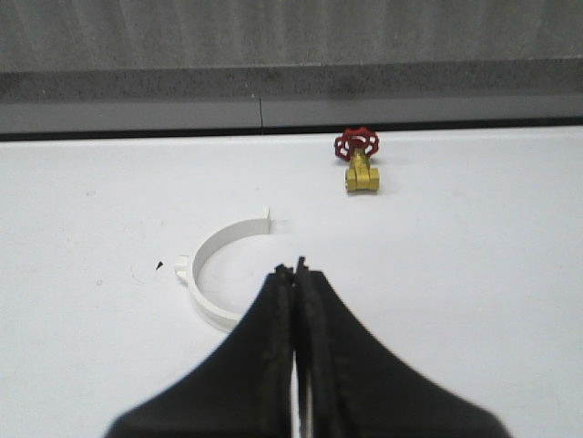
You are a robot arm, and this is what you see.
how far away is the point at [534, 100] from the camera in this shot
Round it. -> 22 inches.
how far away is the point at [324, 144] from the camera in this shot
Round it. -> 22 inches.
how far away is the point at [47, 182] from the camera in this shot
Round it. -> 20 inches.
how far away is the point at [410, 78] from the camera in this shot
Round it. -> 21 inches.
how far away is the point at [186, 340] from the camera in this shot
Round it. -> 14 inches.
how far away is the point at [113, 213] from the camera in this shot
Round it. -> 18 inches.
